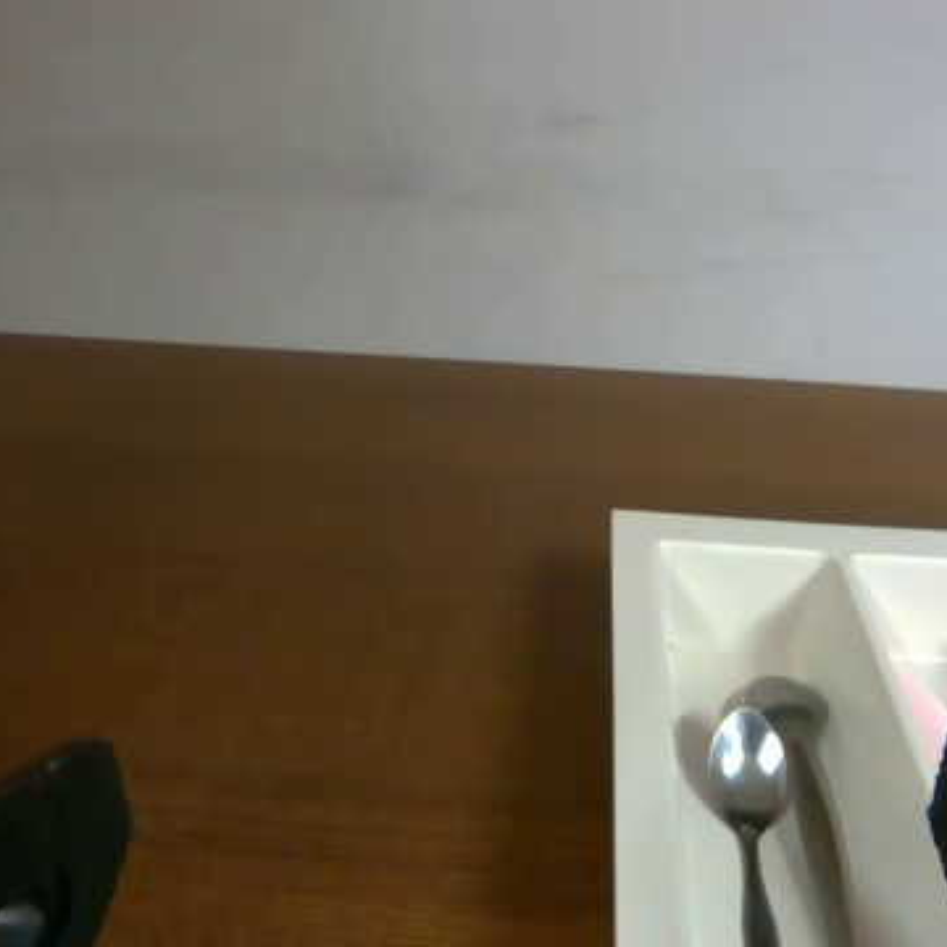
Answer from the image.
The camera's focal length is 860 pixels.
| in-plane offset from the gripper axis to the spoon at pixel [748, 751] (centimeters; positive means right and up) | 7.2, -14.0 |
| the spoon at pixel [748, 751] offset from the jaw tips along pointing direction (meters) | 0.150 |
